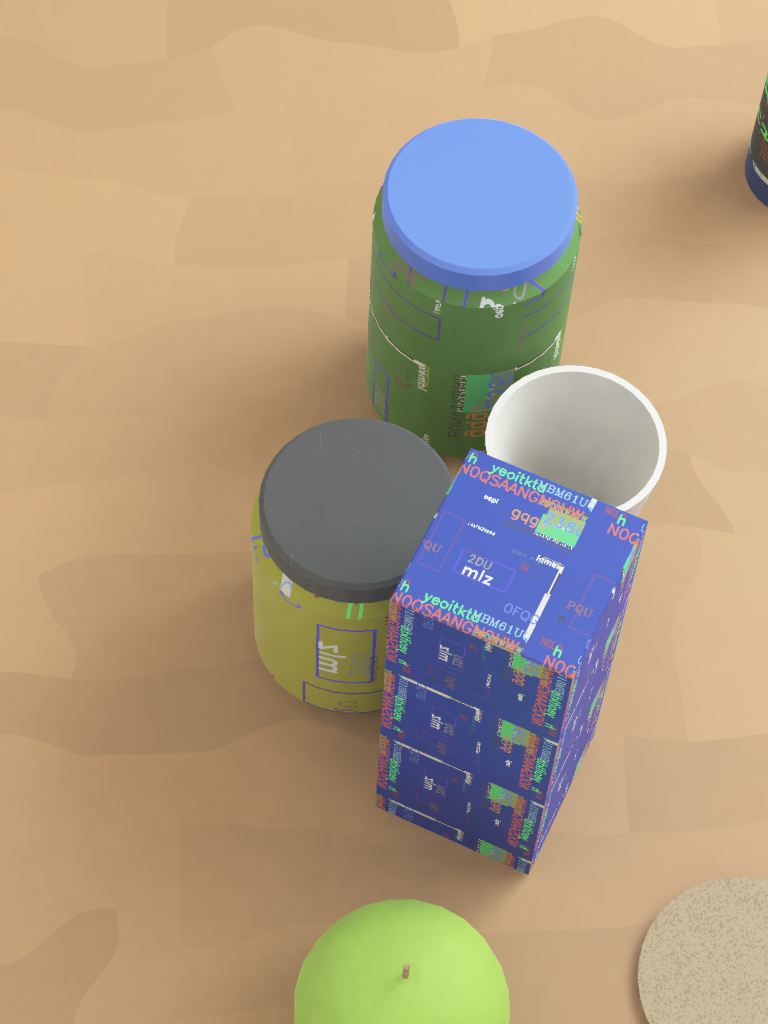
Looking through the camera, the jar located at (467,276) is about 99.4 centimeters away.
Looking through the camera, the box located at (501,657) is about 86.6 centimeters away.
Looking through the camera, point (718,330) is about 115.7 centimeters away.
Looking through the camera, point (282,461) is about 98.1 centimeters away.
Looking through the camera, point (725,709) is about 105.9 centimeters away.
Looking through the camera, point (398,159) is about 101.8 centimeters away.
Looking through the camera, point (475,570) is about 87.4 centimeters away.
